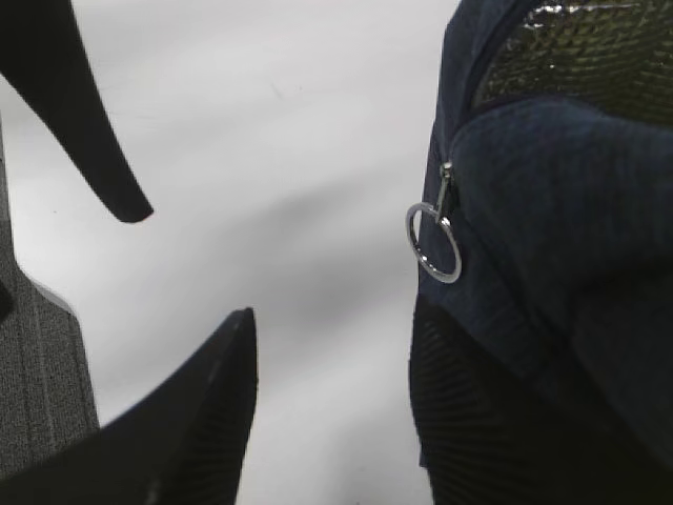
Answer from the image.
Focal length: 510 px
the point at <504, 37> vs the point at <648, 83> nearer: point at <504, 37>
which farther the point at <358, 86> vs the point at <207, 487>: point at <358, 86>
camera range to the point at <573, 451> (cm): 6.6
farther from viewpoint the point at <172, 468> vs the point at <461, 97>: point at <461, 97>
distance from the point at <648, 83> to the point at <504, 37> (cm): 6.0
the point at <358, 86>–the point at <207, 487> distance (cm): 33.2
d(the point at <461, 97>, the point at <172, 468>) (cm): 11.7
